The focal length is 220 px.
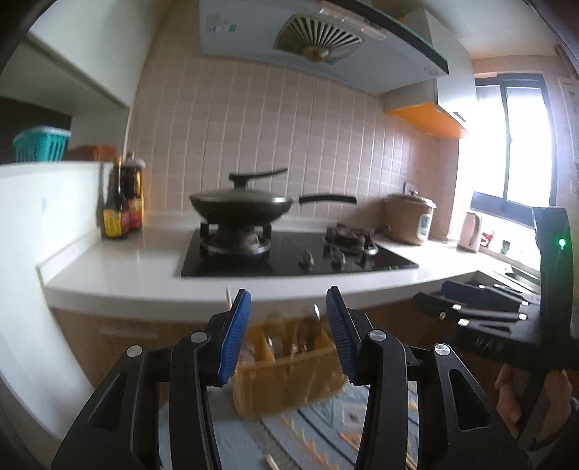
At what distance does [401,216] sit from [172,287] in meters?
1.01

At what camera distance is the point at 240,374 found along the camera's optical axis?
0.21 meters

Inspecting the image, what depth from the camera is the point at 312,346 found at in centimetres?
30.9

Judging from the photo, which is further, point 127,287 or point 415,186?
point 415,186

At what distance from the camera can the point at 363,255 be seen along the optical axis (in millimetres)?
716

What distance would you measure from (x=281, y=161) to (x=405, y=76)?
0.70m

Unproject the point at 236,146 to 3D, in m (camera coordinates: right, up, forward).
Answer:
(-0.220, 0.381, 0.842)

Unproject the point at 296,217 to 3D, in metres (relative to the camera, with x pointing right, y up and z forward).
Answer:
(0.030, 0.099, 1.019)

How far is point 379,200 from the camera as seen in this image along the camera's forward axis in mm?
1149

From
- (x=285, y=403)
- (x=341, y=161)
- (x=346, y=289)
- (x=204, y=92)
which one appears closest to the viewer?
(x=285, y=403)

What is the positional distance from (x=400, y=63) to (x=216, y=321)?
3.308 feet

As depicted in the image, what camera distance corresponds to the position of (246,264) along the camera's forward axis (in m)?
0.55

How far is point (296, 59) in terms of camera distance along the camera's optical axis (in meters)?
0.75

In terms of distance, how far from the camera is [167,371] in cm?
6.3

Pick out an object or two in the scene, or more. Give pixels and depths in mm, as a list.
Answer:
- utensil basket (290,376): 234 mm

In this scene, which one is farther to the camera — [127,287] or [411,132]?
[411,132]

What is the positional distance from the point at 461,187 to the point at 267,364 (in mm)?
1545

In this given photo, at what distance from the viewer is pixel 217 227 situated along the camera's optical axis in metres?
0.67
